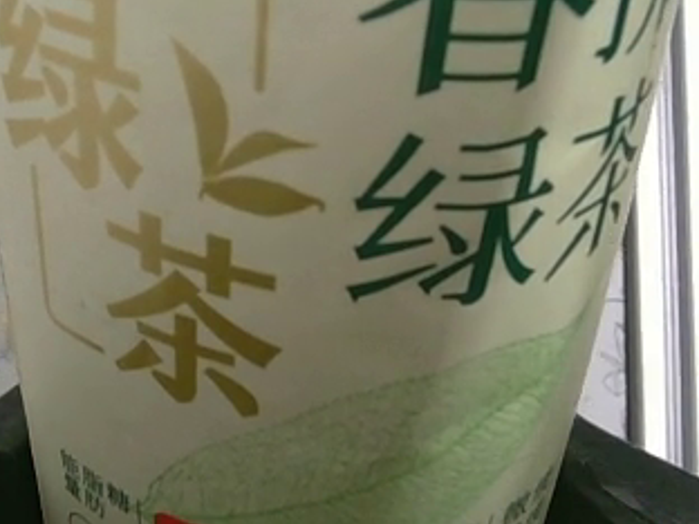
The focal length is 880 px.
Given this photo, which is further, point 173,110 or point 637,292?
point 637,292

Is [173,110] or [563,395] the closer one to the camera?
[173,110]

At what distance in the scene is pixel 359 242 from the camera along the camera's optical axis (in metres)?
0.063

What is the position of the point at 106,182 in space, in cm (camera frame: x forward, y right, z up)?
(6.2, -1.8, 0.6)

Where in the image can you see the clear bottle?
(310, 169)

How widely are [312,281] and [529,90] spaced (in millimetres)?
20

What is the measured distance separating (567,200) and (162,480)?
0.042 m

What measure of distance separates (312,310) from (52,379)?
0.094 feet

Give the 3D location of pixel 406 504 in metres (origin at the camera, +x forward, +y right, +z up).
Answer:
(0.078, 0.005, -0.021)

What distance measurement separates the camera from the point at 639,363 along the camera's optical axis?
1.100 feet

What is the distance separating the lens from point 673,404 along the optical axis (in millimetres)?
333

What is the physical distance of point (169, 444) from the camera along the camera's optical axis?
0.074 m

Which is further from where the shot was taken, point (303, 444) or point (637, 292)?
point (637, 292)

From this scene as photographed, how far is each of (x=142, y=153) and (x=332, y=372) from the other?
0.074ft

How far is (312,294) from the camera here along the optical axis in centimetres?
6.5

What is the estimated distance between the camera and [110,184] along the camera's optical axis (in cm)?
6.2

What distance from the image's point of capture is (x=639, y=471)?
0.097 metres

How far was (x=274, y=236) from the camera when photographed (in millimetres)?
62
